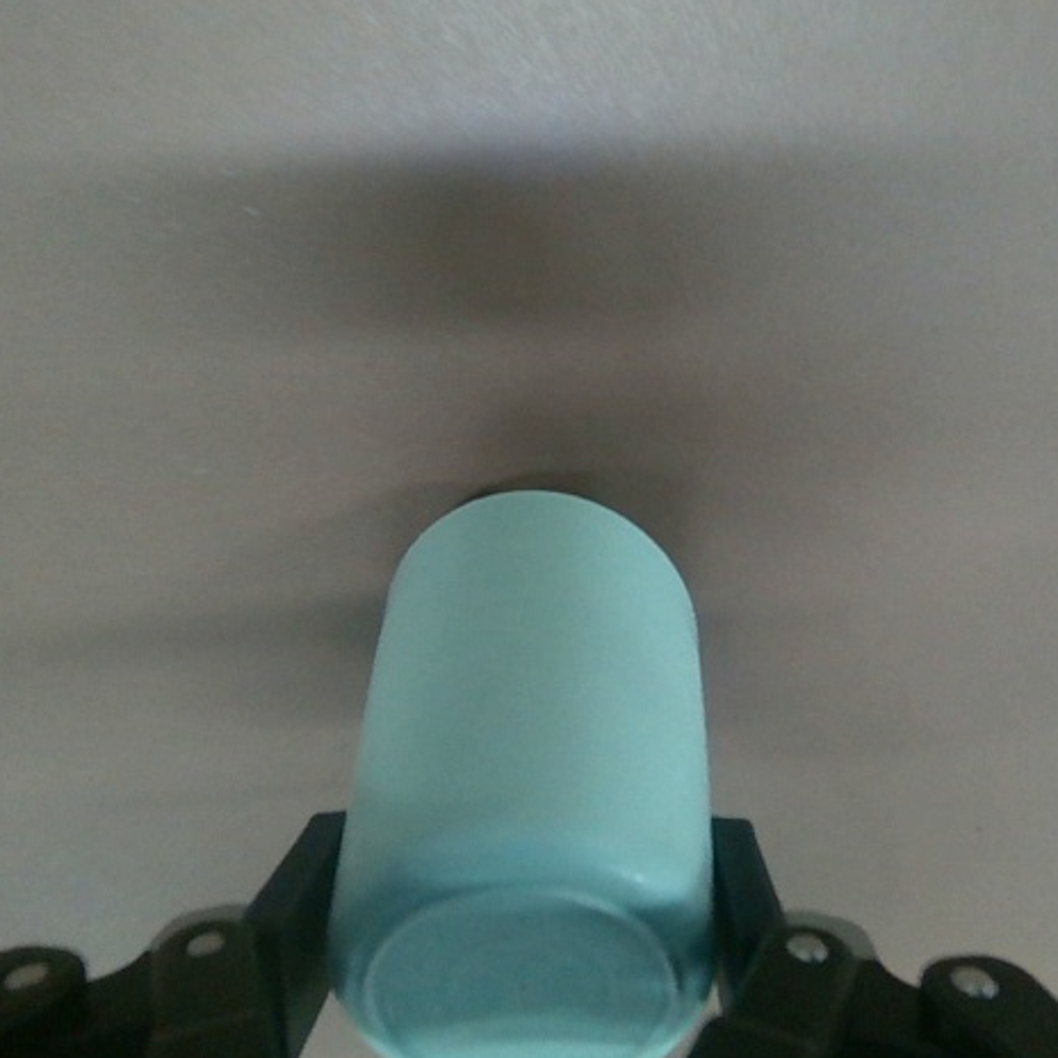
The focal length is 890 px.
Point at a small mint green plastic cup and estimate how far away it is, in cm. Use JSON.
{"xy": [523, 901], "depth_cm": 11.6}
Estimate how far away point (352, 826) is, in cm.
13.4
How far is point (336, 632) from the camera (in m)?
0.208
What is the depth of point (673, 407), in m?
0.186
